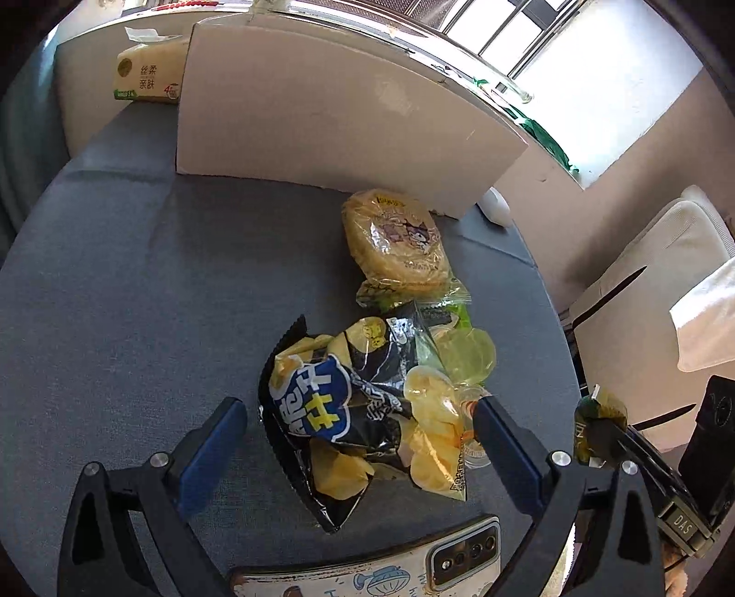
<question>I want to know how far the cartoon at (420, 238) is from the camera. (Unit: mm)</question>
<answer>179</answer>
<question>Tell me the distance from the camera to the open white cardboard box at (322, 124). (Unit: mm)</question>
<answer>161</answer>
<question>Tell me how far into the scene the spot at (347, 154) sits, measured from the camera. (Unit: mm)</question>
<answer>190</answer>
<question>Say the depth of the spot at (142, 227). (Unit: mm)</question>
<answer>133</answer>
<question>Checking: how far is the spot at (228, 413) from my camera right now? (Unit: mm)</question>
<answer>92</answer>
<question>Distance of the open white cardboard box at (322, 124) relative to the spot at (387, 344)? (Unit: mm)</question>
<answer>155</answer>
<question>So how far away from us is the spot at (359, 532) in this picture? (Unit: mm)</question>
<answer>113</answer>
